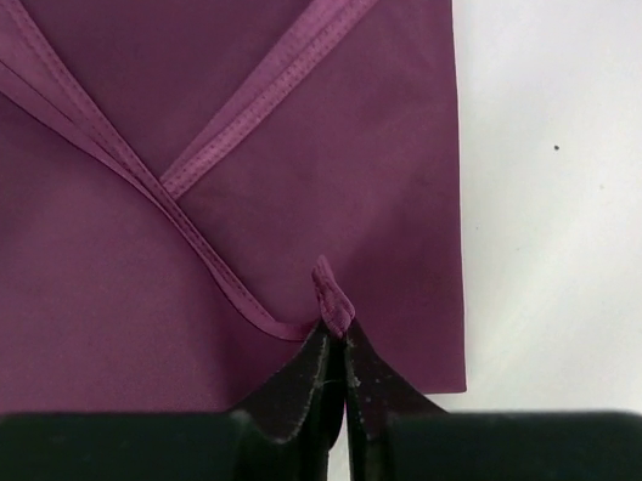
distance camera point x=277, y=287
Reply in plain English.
Looks like 18.8 centimetres.
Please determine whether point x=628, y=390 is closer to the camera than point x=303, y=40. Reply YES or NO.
NO
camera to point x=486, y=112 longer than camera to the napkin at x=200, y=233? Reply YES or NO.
YES
